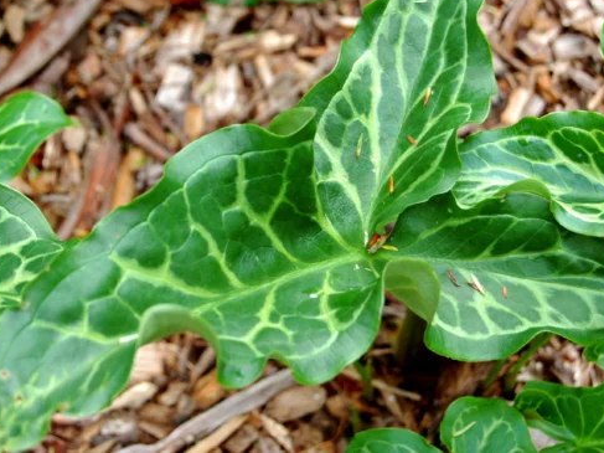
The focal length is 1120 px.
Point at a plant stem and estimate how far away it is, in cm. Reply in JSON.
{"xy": [409, 339], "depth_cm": 45.0}
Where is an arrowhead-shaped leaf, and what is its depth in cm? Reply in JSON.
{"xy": [259, 222], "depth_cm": 36.9}
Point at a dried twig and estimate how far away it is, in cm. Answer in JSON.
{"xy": [60, 25], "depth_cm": 56.7}
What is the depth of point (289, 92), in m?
0.549
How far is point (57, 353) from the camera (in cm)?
33.7
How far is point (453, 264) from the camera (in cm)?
38.2
